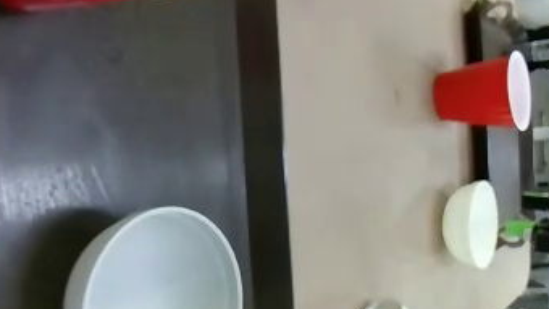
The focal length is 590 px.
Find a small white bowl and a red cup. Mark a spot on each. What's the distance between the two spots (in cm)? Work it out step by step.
Small white bowl: at (470, 212), depth ~ 70.6 cm
Red cup: at (478, 94), depth ~ 69.0 cm
Offset in the image plane ~ 14.4 cm
Depth offset = 70.6 - 69.0 = 1.6 cm
Distance = sqrt(offset in the image plane**2 + depth offset**2) = sqrt(14.4**2 + 1.6**2) = 14.5 cm
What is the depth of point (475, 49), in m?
0.863
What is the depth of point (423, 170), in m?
0.710
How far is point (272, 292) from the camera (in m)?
0.439
